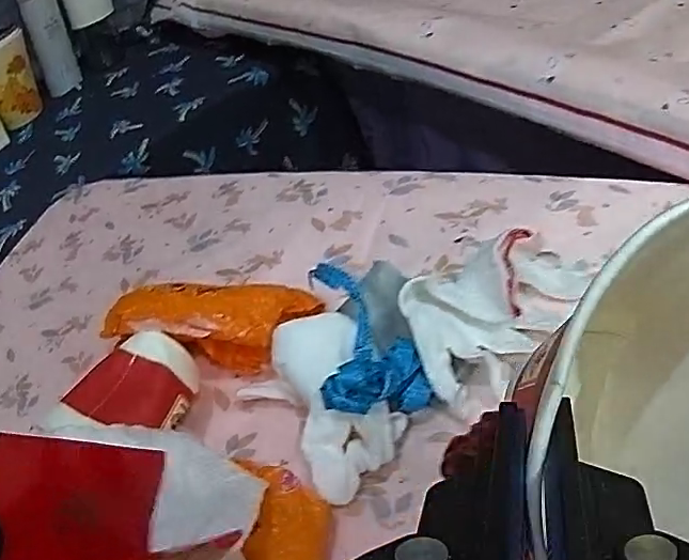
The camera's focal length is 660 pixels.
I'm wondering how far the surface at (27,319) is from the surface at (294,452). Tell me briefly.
Best guess: 11.8 inches.

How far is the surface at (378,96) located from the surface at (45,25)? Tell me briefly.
approx 20.8 inches

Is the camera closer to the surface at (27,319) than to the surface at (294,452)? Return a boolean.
false

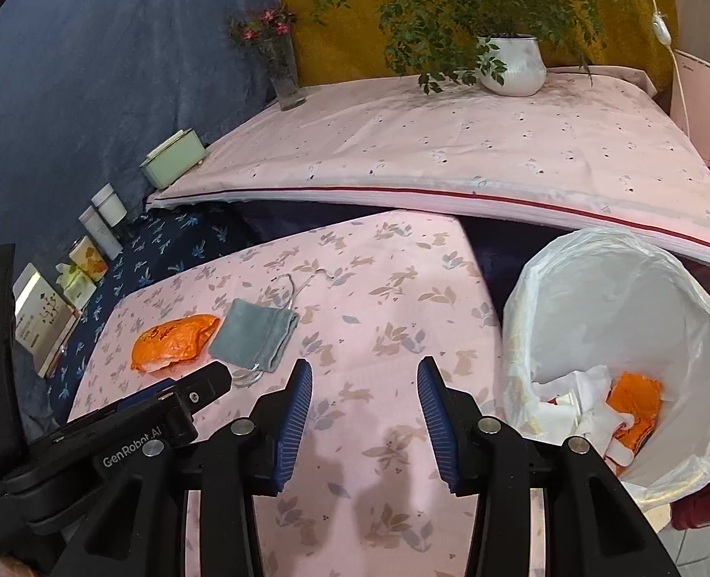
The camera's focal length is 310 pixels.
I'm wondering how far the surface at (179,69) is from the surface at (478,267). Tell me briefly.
Best guess: 43.4 inches.

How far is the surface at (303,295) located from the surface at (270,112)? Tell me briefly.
approx 37.5 inches

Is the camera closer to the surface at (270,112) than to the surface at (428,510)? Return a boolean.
false

